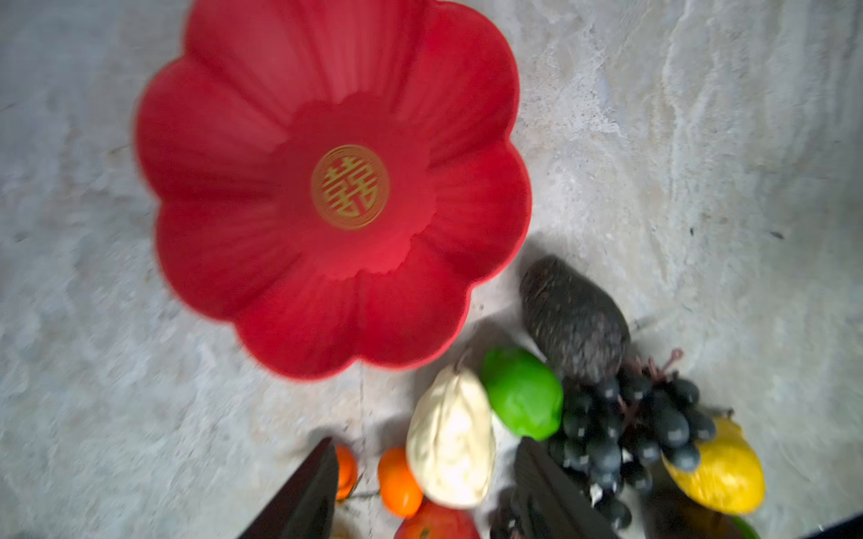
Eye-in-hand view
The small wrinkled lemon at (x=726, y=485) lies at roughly 19 centimeters from the camera.
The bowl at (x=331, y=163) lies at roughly 24 centimeters from the camera.
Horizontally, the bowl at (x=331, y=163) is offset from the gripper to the left.
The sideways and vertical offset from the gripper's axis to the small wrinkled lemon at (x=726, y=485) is 19 centimeters to the right and 11 centimeters down.
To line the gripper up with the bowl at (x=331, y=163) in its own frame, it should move 7 centimeters to the left and 6 centimeters up.
